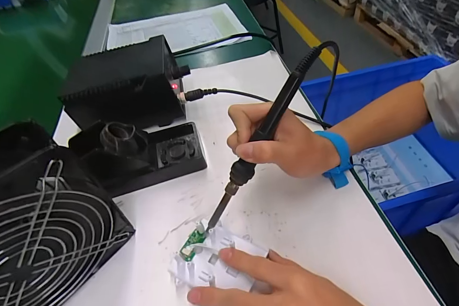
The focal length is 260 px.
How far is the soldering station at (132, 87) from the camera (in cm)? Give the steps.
Edges: (67, 73), (189, 73)
True size across the line of sight ≈ 18.5 cm
Size in the image = 189 − 67 = 122 px
Depth = focal length × true size / size in the image = 260 × 18.5 / 122 = 39.4 cm
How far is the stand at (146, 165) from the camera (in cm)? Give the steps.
Edges: (82, 164), (196, 128)
True size across the line of sight ≈ 15.0 cm
Size in the image = √((196 − 82)² + (164 − 128)²) = 120 px
Depth = focal length × true size / size in the image = 260 × 15.0 / 120 = 32.5 cm
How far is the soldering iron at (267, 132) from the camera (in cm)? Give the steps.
Edges: (331, 40), (207, 231)
True size across the line of sight ≈ 21.5 cm
Size in the image = √((331 − 207)² + (231 − 40)²) = 228 px
Depth = focal length × true size / size in the image = 260 × 21.5 / 228 = 24.5 cm
